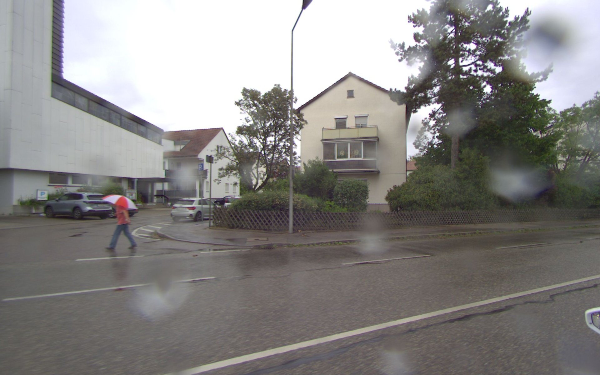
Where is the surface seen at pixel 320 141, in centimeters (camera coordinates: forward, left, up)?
(2761, -159, 417)

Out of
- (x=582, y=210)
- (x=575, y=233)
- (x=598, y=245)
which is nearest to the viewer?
(x=598, y=245)

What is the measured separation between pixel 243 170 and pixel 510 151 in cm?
1580

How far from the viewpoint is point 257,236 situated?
1129cm

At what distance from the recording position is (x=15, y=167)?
21.2m

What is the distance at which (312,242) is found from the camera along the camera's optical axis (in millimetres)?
10819

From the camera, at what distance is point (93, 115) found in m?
26.2

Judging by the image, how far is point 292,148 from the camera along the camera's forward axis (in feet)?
49.3

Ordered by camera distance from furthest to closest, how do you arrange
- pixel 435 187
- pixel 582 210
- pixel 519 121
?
pixel 582 210 > pixel 519 121 > pixel 435 187

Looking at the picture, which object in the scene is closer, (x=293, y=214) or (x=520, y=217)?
(x=293, y=214)

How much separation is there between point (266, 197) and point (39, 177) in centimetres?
2016

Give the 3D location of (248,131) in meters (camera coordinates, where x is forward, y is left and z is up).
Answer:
(13.23, 2.31, 2.40)

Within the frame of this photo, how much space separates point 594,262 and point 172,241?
11732 mm

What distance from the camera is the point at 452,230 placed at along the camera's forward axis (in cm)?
1427

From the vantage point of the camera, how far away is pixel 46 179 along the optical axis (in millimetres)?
23099

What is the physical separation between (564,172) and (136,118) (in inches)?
1513

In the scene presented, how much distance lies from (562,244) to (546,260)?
386cm

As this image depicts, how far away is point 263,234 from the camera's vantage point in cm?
1169

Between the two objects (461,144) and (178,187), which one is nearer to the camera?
(461,144)

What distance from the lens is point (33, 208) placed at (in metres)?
20.6

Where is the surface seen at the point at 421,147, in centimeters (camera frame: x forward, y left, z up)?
(2189, -849, 289)

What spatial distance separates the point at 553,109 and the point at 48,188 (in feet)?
134

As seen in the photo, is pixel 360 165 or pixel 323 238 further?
pixel 360 165
